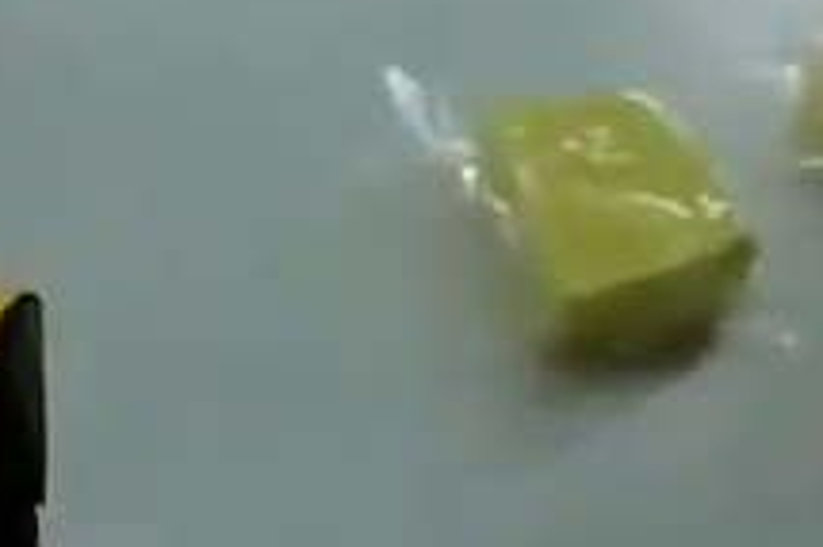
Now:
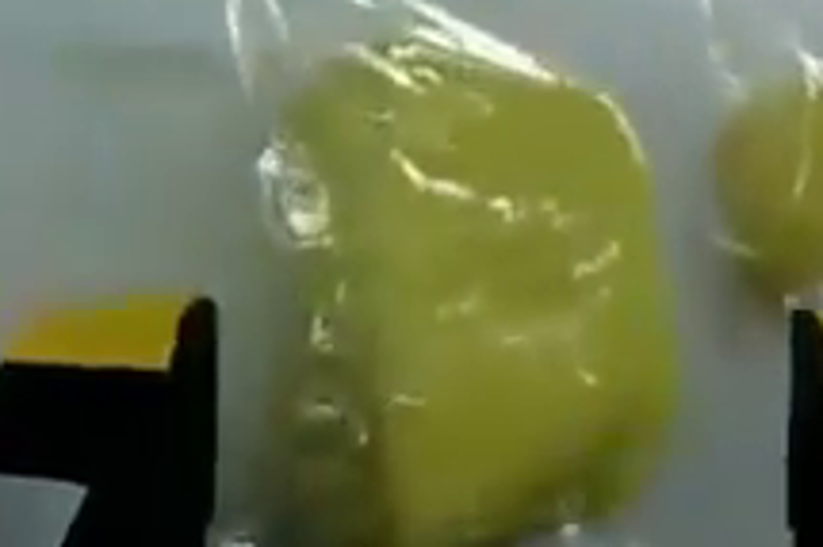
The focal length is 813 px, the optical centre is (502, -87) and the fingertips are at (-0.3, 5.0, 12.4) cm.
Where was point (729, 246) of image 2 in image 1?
[812, 163]
